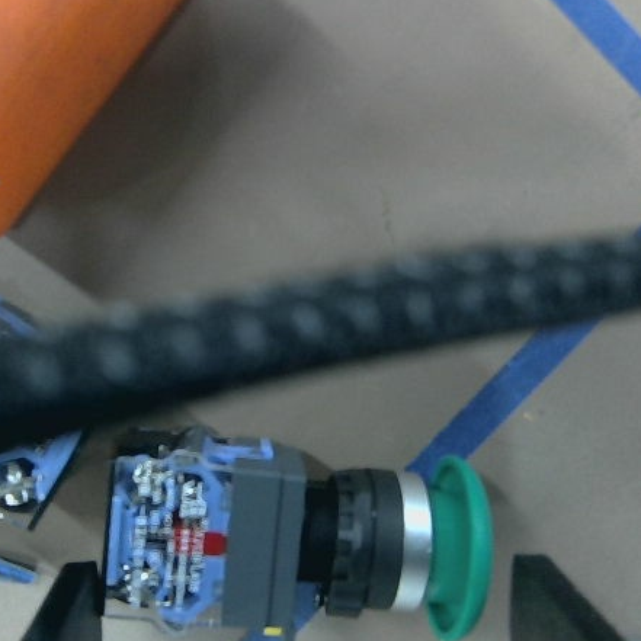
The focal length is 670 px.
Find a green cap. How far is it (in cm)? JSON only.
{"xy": [461, 563], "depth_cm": 13.8}
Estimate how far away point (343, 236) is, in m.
0.162
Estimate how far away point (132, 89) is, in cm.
15.6
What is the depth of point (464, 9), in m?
0.161
